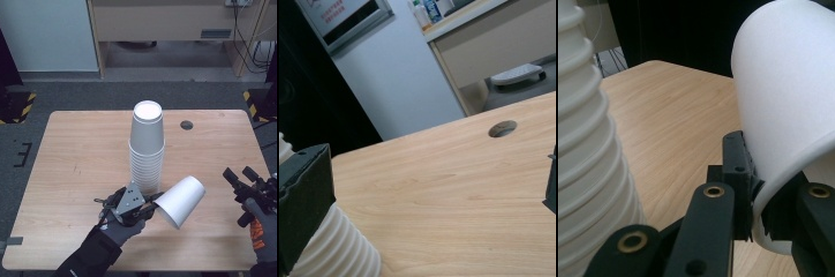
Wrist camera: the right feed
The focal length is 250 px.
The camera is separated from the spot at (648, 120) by 411 millimetres.
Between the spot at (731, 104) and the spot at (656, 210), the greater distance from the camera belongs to the spot at (731, 104).
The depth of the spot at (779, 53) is 96 millimetres.
